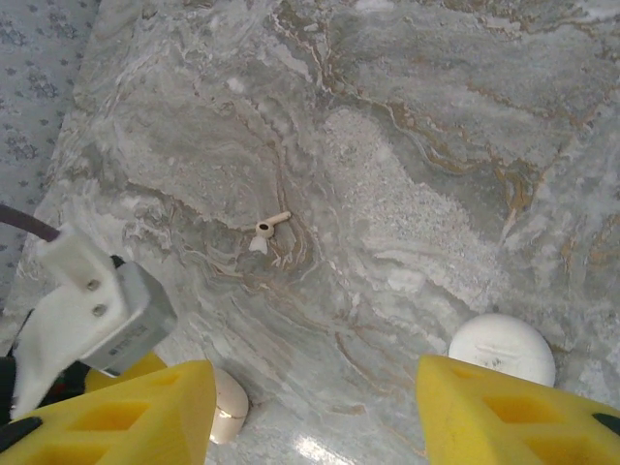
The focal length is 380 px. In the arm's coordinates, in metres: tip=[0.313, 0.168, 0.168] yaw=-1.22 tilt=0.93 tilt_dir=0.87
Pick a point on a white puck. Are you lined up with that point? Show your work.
White puck: pixel (503, 349)
Spot straight below the gripper: (466, 365)
Error right in the picture ≈ 0.023 m
Error up in the picture ≈ 0.008 m
Picture right, in the arm's axes = (cos(yaw), sin(yaw)) = (cos(-1.22), sin(-1.22)) = (0.344, -0.939)
Picture up, in the arm's axes = (-sin(yaw), cos(yaw)) = (0.939, 0.344)
Move = error right × picture right + error up × picture up = 0.023 × (0.344, -0.939) + 0.008 × (0.939, 0.344) = (0.015, -0.019) m
Target = tip + move = (0.313, 0.168) + (0.015, -0.019) = (0.328, 0.149) m
Distance to move = √(0.015² + (-0.019)²) = 0.024 m
Lined up (within 0.02 m)? 0.024 ≥ 0.02, so no
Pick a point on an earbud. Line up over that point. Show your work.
Earbud: pixel (266, 230)
Spot straight below the gripper: (466, 365)
Error right in the picture ≈ -0.136 m
Error up in the picture ≈ 0.106 m
Picture right, in the arm's axes = (cos(yaw), sin(yaw)) = (cos(-1.22), sin(-1.22)) = (0.344, -0.939)
Picture up, in the arm's axes = (-sin(yaw), cos(yaw)) = (0.939, 0.344)
Move = error right × picture right + error up × picture up = -0.136 × (0.344, -0.939) + 0.106 × (0.939, 0.344) = (0.053, 0.164) m
Target = tip + move = (0.313, 0.168) + (0.053, 0.164) = (0.366, 0.332) m
Distance to move = √(0.053² + 0.164²) = 0.172 m
Lined up before the move (within 0.02 m)? 0.172 ≥ 0.02, so no
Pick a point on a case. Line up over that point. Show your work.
Case: pixel (228, 402)
Spot straight below the gripper: (466, 365)
Error right in the picture ≈ -0.168 m
Error up in the picture ≈ -0.023 m
Picture right, in the arm's axes = (cos(yaw), sin(yaw)) = (cos(-1.22), sin(-1.22)) = (0.344, -0.939)
Picture up, in the arm's axes = (-sin(yaw), cos(yaw)) = (0.939, 0.344)
Move = error right × picture right + error up × picture up = -0.168 × (0.344, -0.939) + (-0.023) × (0.939, 0.344) = (-0.079, 0.150) m
Target = tip + move = (0.313, 0.168) + (-0.079, 0.150) = (0.234, 0.318) m
Distance to move = √((-0.079)² + 0.150²) = 0.170 m
Lined up before the move (within 0.02 m)? 0.170 ≥ 0.02, so no
